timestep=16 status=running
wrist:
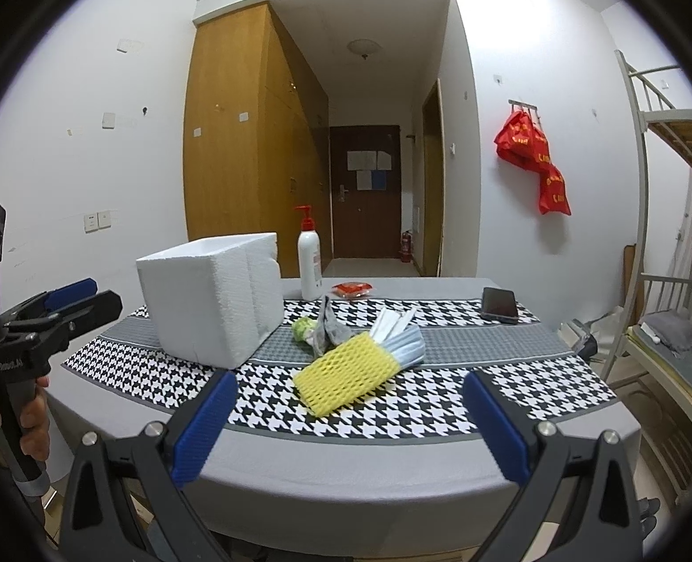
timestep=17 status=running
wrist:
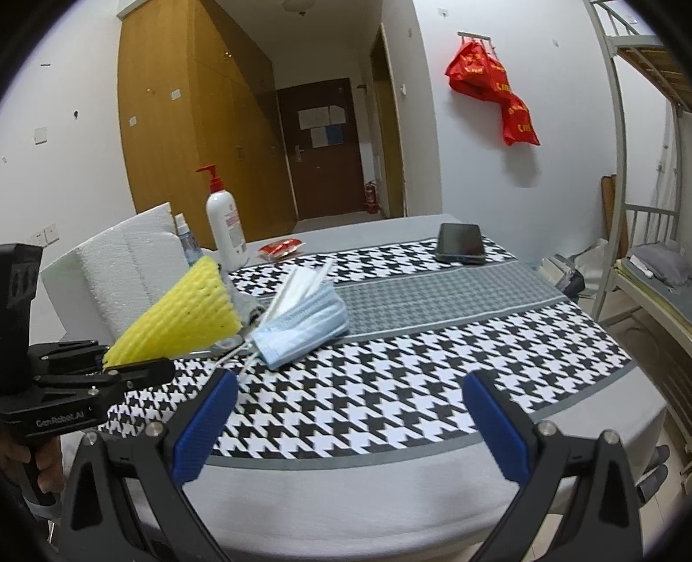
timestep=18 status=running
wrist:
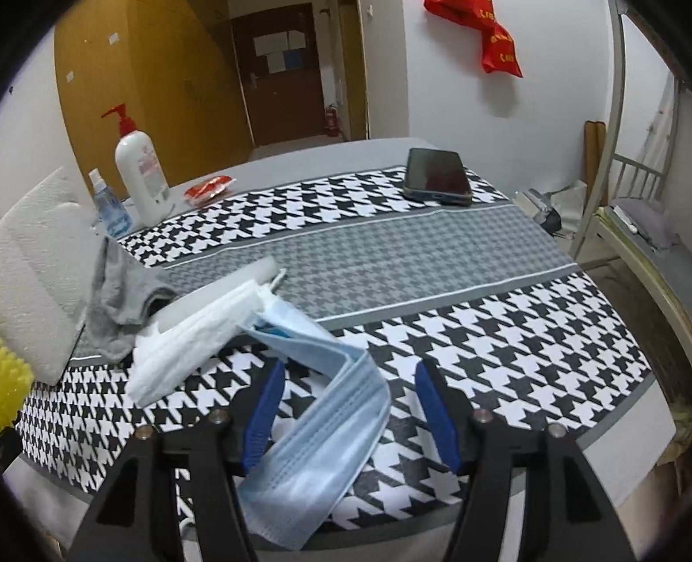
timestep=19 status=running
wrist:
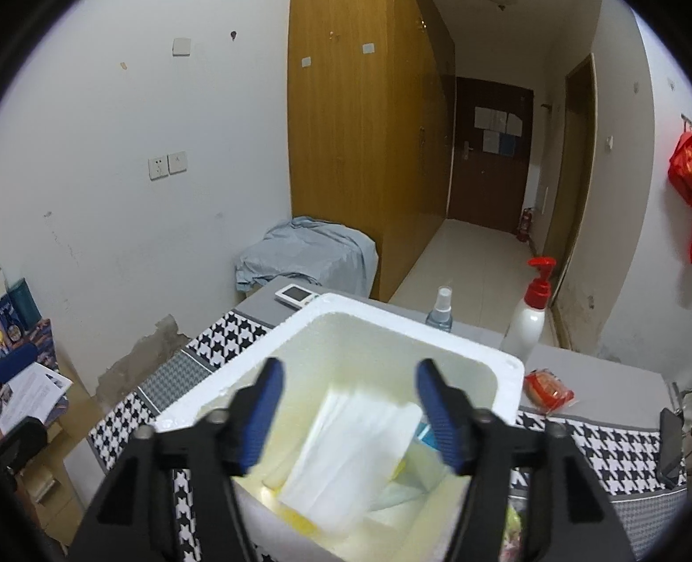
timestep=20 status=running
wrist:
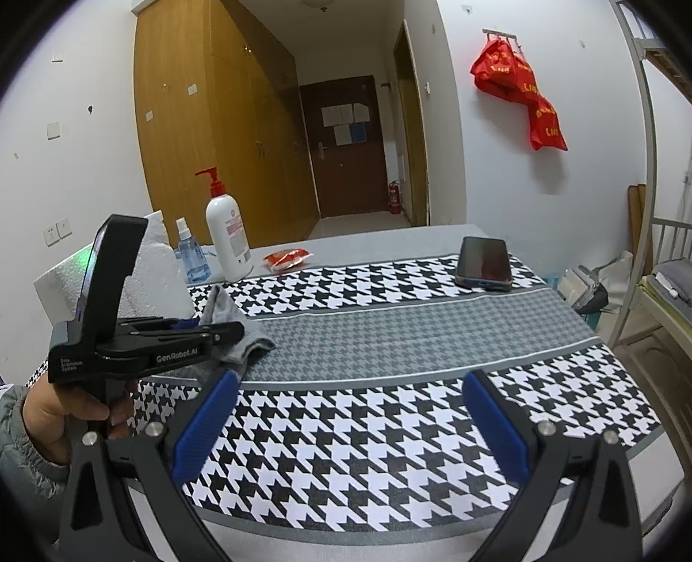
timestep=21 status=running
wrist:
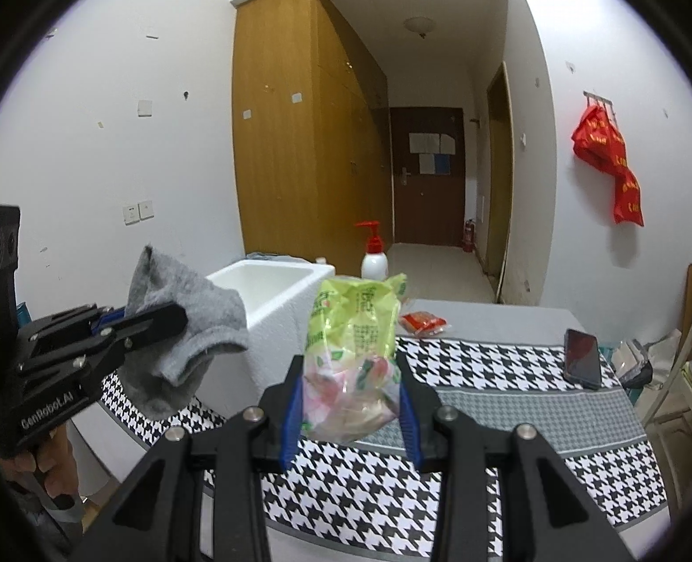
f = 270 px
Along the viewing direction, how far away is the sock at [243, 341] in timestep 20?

approximately 25 centimeters

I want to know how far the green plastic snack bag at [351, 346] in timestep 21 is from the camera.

approximately 10 centimeters

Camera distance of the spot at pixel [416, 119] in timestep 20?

approximately 227 centimeters

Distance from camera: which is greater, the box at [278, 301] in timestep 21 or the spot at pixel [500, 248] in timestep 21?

the spot at pixel [500, 248] in timestep 21

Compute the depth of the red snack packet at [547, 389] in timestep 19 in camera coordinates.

approximately 27 centimeters

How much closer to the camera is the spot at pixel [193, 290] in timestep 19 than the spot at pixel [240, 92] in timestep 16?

23 centimeters

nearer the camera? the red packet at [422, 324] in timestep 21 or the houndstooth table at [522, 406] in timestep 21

the houndstooth table

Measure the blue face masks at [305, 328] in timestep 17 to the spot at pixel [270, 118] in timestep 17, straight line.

approximately 342 centimeters

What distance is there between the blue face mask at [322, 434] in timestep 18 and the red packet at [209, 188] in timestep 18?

approximately 35 centimeters

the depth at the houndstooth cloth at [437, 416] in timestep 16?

approximately 25 centimeters

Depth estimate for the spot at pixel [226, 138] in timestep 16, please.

approximately 142 centimeters

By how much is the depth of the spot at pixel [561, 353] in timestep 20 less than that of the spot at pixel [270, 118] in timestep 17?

263 centimeters

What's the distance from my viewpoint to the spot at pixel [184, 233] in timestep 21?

approximately 126 centimeters

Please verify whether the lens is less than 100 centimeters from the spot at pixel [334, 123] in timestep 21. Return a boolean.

false

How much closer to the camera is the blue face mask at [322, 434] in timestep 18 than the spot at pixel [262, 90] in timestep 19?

99 centimeters

